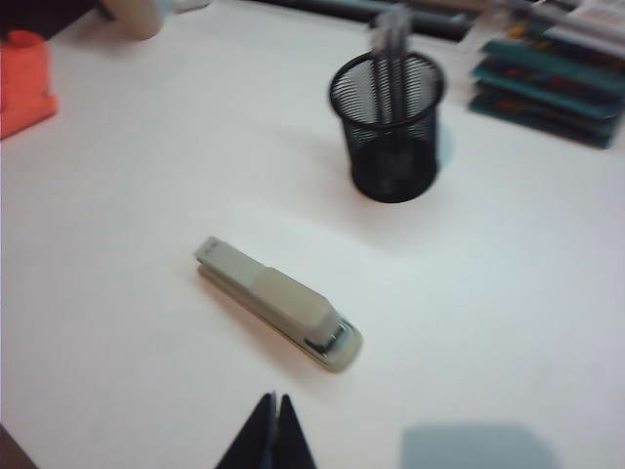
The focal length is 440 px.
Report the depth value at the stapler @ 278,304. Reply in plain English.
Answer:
By my estimate, the stapler @ 278,304 is 309 millimetres from the camera.
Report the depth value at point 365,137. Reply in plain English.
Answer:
By my estimate, point 365,137 is 342 millimetres from the camera.
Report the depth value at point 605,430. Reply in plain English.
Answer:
By my estimate, point 605,430 is 273 millimetres from the camera.
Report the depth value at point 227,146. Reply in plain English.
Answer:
By my estimate, point 227,146 is 486 millimetres from the camera.
